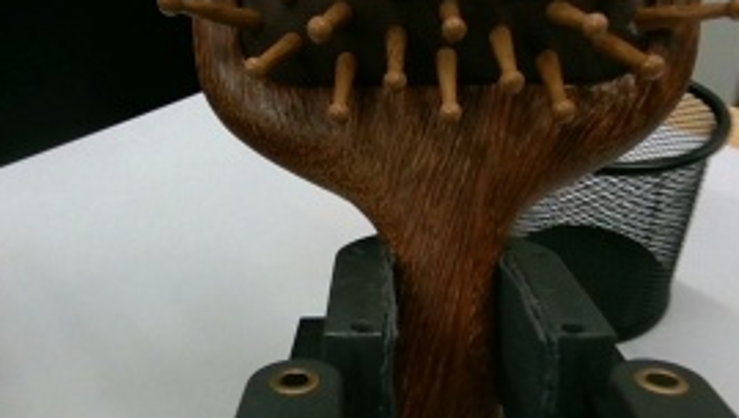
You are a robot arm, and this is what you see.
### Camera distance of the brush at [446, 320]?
It's 8.0 cm away.

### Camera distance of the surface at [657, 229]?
It's 23.1 cm away.

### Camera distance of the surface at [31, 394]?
It's 28.0 cm away.

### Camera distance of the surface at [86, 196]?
It's 42.4 cm away.

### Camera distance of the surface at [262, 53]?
It's 8.4 cm away.

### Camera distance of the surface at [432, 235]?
It's 8.1 cm away.

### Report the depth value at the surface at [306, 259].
Maybe 33.9 cm.

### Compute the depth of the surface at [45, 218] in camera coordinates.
About 40.5 cm.

